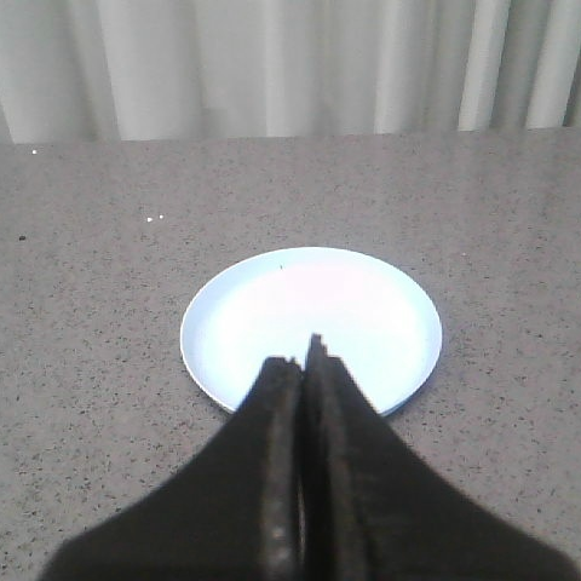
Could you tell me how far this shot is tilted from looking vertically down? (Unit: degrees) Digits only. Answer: 51
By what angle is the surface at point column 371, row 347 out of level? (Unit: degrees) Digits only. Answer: 2
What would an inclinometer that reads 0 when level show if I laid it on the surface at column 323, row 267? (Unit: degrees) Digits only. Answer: 34
